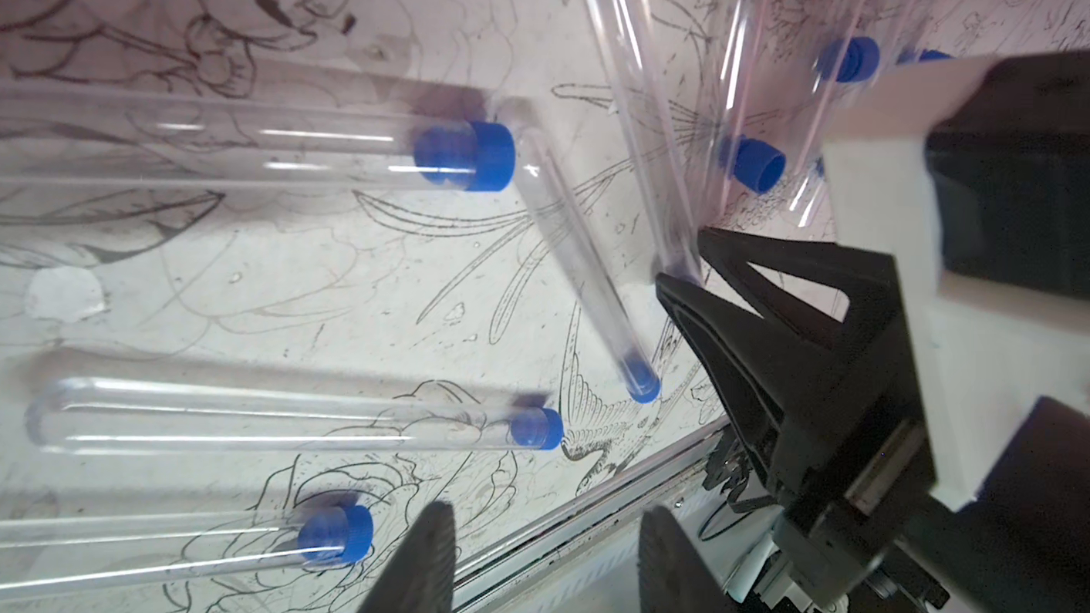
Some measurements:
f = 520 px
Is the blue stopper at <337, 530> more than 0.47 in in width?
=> yes
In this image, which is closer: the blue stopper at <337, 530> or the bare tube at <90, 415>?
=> the bare tube
